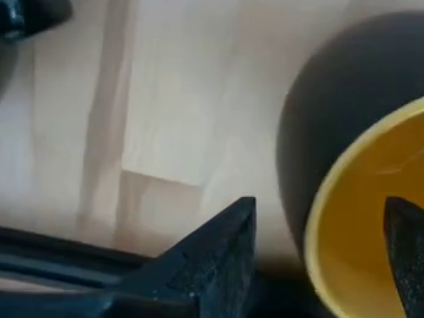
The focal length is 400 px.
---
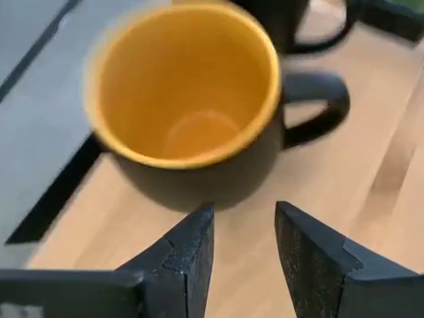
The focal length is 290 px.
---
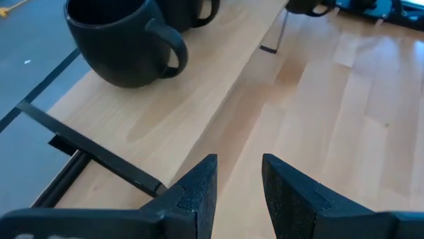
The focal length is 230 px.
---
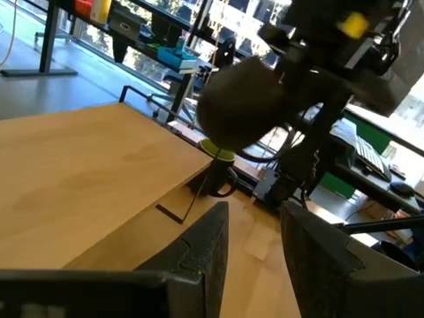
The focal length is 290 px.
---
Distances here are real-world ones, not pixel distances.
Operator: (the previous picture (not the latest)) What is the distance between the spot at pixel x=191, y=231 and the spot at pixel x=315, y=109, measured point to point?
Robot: 18.0 inches
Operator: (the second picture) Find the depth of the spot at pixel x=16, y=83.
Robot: I'd say 56.2 inches.
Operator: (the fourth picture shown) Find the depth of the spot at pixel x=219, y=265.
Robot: Estimated at 3.1 inches.
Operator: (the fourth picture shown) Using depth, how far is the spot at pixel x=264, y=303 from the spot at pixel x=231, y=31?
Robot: Approximately 123.1 inches.
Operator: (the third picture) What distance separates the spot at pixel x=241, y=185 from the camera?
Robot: 15.3 inches or so.
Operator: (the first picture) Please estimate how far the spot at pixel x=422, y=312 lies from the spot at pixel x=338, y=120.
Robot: Around 2.0 inches, point to point.
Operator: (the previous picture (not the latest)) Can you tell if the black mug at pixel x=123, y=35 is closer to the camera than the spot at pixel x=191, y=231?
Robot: Nope.
